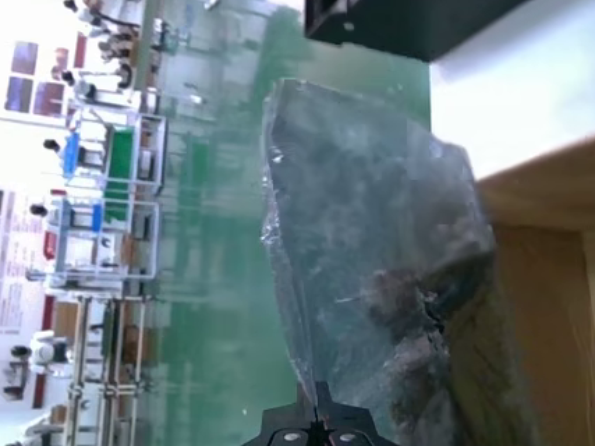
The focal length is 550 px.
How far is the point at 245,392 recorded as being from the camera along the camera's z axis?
10.780 feet

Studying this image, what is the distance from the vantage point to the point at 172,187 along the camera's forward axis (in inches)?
226.35

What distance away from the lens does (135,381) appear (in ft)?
18.867

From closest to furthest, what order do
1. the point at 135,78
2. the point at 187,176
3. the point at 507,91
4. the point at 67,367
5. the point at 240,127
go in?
the point at 507,91, the point at 240,127, the point at 135,78, the point at 187,176, the point at 67,367

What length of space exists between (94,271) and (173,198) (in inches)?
51.47

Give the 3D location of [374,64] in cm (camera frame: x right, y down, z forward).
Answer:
(31.8, -65.6, 224.6)

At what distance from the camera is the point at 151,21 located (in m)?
4.404

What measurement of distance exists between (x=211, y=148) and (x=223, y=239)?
93.0cm

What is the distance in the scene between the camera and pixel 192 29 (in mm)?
5513

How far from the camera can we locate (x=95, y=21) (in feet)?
15.327

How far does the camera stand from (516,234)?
39.8cm

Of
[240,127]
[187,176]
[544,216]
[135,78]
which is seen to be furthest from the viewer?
[187,176]

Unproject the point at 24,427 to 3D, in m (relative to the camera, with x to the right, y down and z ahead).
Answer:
(-3.082, 2.301, 6.187)

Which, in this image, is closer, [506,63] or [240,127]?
[506,63]

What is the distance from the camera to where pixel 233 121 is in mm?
4007

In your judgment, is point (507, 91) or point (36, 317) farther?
point (36, 317)

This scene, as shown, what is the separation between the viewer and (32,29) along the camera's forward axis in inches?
261.29

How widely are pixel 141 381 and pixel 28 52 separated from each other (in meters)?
4.213

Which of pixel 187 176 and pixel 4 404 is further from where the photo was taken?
pixel 4 404

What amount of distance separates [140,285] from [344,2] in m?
6.044

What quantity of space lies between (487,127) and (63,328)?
643.5 cm

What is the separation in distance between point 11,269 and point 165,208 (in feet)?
6.848

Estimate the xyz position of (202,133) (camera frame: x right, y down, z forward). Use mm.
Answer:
(-835, -794, 4789)
